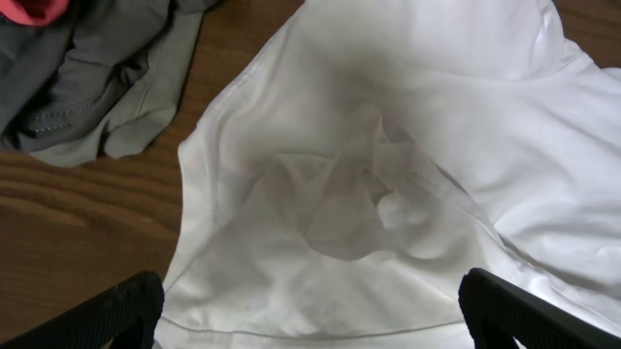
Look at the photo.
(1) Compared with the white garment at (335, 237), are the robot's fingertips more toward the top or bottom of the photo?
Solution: Bottom.
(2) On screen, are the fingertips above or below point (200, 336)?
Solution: Above.
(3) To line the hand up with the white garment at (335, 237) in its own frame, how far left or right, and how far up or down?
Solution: 1.5 centimeters right and 5.4 centimeters down.
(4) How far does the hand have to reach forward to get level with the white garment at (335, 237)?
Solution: Approximately 9.5 centimeters.
